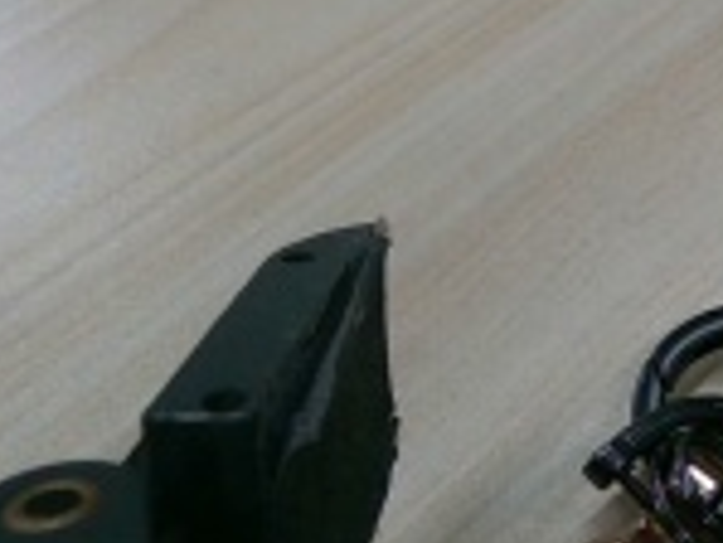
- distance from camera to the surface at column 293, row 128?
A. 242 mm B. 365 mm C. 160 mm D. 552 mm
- C.
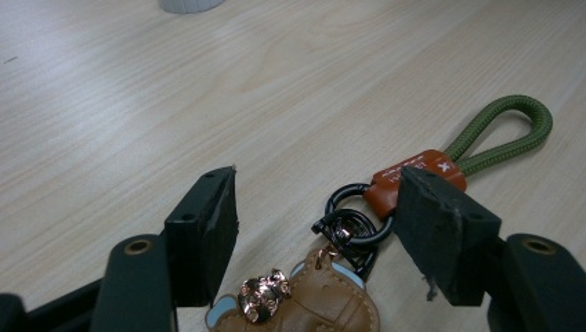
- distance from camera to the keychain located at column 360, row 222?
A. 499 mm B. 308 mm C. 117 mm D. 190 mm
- C.
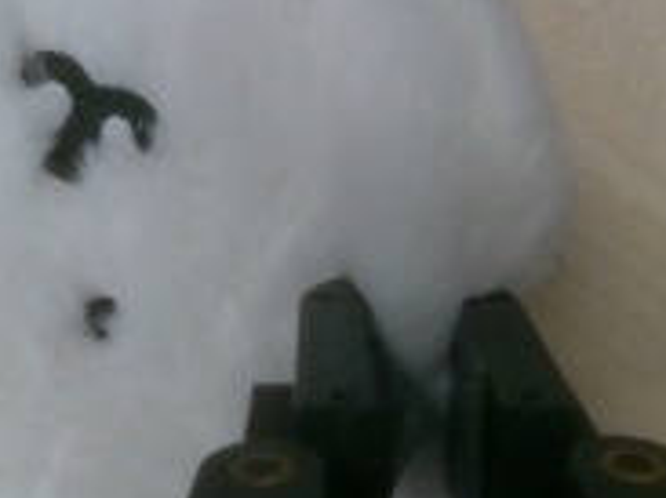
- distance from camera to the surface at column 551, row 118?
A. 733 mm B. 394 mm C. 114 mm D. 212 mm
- C.
